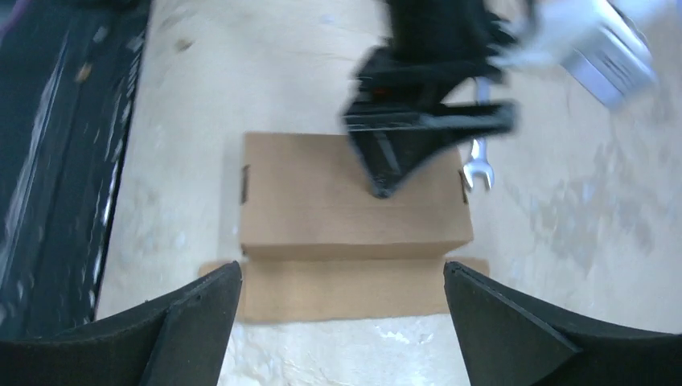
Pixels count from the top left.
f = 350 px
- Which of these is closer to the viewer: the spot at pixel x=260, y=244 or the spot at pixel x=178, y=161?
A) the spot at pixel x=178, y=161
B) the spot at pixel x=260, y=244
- B) the spot at pixel x=260, y=244
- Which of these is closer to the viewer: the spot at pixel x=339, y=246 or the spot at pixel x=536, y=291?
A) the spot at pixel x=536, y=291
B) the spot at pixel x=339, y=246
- B) the spot at pixel x=339, y=246
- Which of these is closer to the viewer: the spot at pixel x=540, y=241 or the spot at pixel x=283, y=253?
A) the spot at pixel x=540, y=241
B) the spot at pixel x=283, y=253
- B) the spot at pixel x=283, y=253
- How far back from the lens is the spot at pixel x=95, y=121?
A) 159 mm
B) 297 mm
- B) 297 mm
